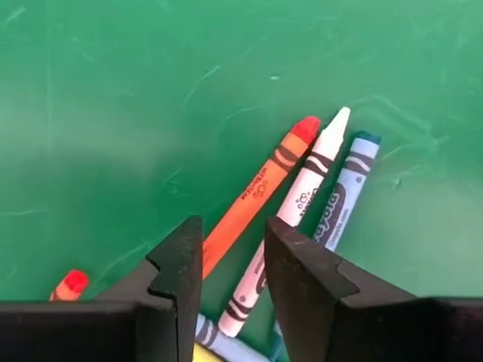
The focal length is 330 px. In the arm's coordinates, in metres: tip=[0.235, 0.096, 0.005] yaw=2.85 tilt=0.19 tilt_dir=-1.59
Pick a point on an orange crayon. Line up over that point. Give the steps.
Orange crayon: at (267, 176)
Spot straight below the gripper: (238, 227)
Error right in the image ≈ 0.010 m
Error up in the image ≈ 0.019 m
Image right, in the arm's axes = (cos(yaw), sin(yaw)) = (cos(2.85), sin(2.85)) = (-0.958, 0.287)
Image up, in the arm's axes = (-sin(yaw), cos(yaw)) = (-0.287, -0.958)
Move = error right · image right + error up · image up = 0.010 · (-0.958, 0.287) + 0.019 · (-0.287, -0.958) = (-0.015, -0.015) m
Target = tip + move = (0.235, 0.096) + (-0.015, -0.015) = (0.220, 0.081) m
Distance to move = √((-0.015)² + (-0.015)²) = 0.021 m
Lined up to begin with (within 0.02 m)? 0.021 ≥ 0.02, so no
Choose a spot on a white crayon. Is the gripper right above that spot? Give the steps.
White crayon: at (305, 191)
Spot straight below the gripper: (238, 227)
Error right in the image ≈ 0.023 m
Error up in the image ≈ 0.013 m
Image right, in the arm's axes = (cos(yaw), sin(yaw)) = (cos(2.85), sin(2.85)) = (-0.958, 0.287)
Image up, in the arm's axes = (-sin(yaw), cos(yaw)) = (-0.287, -0.958)
Move = error right · image right + error up · image up = 0.023 · (-0.958, 0.287) + 0.013 · (-0.287, -0.958) = (-0.026, -0.006) m
Target = tip + move = (0.235, 0.096) + (-0.026, -0.006) = (0.209, 0.090) m
Distance to move = √((-0.026)² + (-0.006)²) = 0.027 m
Lined up (within 0.02 m)? 0.027 ≥ 0.02, so no
